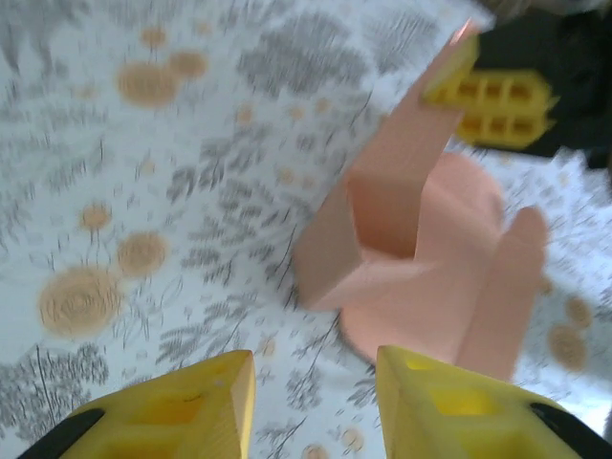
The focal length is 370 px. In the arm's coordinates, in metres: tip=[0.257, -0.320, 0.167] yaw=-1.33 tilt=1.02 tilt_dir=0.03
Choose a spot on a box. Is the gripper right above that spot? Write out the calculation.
Box: pixel (421, 288)
Going straight down, the gripper lands at: (237, 414)
Offset right in the picture: about 0.132 m
Offset up in the picture: about 0.088 m
Picture right, in the arm's axes = (cos(yaw), sin(yaw)) = (cos(-1.33), sin(-1.33)) = (0.238, -0.971)
Picture up, in the arm's axes = (-sin(yaw), cos(yaw)) = (0.971, 0.238)
Move = offset right * picture right + offset up * picture up = 0.132 * (0.238, -0.971) + 0.088 * (0.971, 0.238) = (0.117, -0.107) m
Target = tip + move = (0.257, -0.320) + (0.117, -0.107) = (0.374, -0.427) m
Distance to move = sqrt(0.117^2 + (-0.107)^2) = 0.159 m
Lined up (within 0.02 m)? 0.159 >= 0.02, so no
